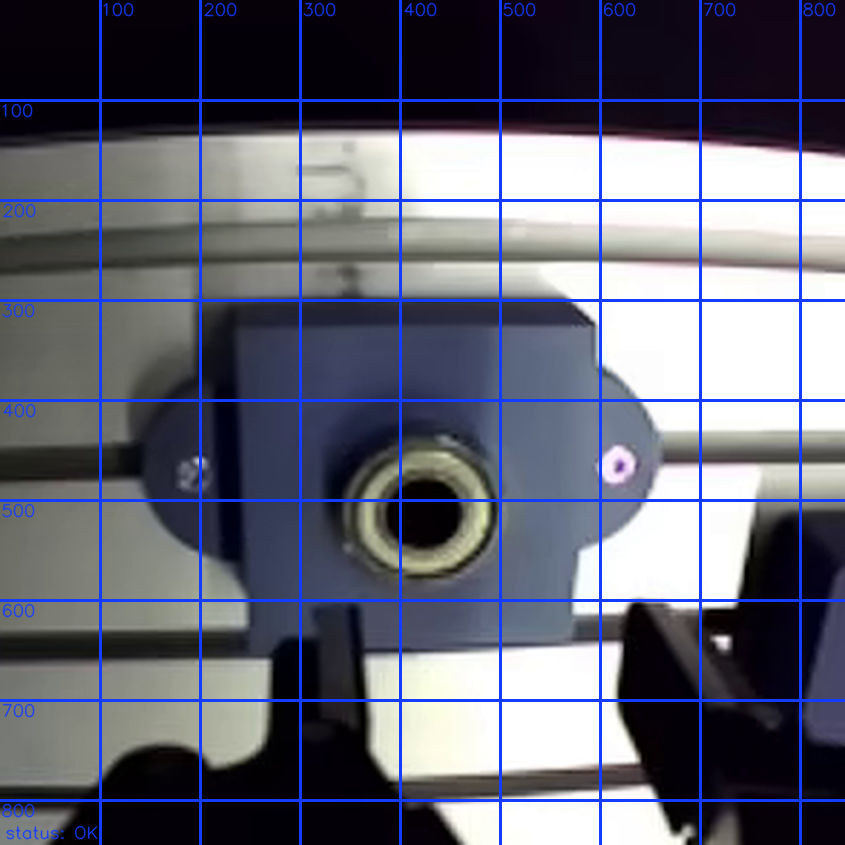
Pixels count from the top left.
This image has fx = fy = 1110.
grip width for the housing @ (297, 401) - 7.8 cm
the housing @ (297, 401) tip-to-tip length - 11.9 cm
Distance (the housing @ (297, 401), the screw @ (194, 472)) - 3.4 cm
